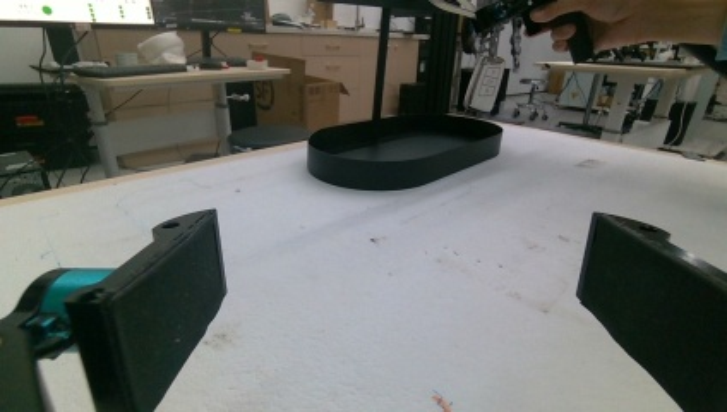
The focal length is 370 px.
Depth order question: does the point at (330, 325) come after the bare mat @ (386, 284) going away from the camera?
No
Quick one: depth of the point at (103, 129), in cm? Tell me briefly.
From the viewpoint of this photo, the point at (103, 129) is 152.4 centimeters away.
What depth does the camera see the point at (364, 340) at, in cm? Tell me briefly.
The distance between the lens and the point at (364, 340) is 18.3 centimeters.
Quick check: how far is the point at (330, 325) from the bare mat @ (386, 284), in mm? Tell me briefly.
The distance from the point at (330, 325) to the bare mat @ (386, 284) is 49 millimeters.
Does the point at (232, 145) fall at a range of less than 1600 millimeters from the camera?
Yes
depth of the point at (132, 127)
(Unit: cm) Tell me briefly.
Looking through the camera, the point at (132, 127) is about 165.9 centimeters away.
